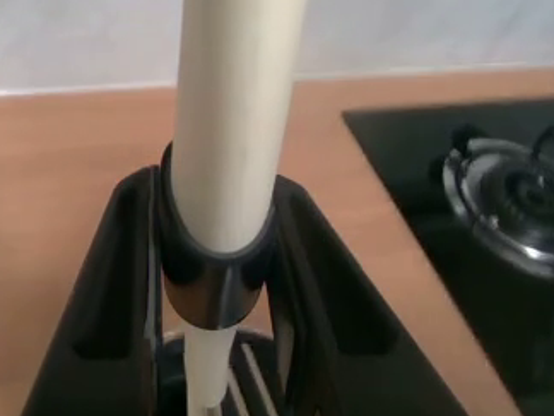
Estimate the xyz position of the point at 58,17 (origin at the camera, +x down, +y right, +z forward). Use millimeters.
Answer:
(-207, -235, 571)

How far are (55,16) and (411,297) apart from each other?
1.588 feet

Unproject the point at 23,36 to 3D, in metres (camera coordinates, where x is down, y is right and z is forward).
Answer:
(-0.189, -0.277, 0.571)

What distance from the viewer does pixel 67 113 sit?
0.607 metres

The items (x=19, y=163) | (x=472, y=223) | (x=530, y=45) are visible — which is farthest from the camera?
(x=530, y=45)

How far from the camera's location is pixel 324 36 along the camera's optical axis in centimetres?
74.6

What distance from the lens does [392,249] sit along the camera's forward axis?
654 millimetres

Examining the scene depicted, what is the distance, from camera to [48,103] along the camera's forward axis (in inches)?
23.88

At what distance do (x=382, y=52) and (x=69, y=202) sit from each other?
19.78 inches

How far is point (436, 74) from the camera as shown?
2.917ft

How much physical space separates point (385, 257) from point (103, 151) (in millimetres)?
331

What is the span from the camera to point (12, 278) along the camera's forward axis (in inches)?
18.20

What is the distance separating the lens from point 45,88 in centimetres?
62.8

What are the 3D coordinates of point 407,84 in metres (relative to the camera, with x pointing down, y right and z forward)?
(-0.178, 0.184, 0.854)

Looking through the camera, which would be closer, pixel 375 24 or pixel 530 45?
pixel 375 24

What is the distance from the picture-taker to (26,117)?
583 millimetres

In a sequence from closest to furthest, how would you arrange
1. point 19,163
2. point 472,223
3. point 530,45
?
point 19,163 < point 472,223 < point 530,45

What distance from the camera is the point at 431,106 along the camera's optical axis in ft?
2.754

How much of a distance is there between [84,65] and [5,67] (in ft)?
0.299

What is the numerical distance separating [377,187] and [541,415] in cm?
28.8

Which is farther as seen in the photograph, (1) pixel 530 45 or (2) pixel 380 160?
(1) pixel 530 45

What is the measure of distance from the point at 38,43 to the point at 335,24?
374 millimetres
